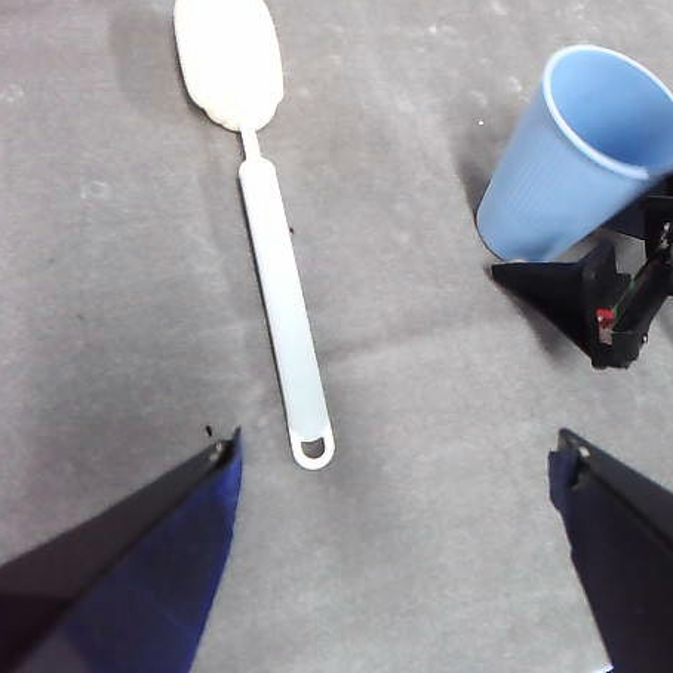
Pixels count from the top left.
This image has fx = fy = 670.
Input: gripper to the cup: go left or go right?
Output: Right
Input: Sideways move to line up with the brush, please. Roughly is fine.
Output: Left 58 mm
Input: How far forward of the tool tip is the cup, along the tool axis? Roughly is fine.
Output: About 203 mm
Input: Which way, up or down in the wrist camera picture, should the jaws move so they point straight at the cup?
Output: Up
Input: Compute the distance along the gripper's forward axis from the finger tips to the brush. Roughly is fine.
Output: About 190 mm
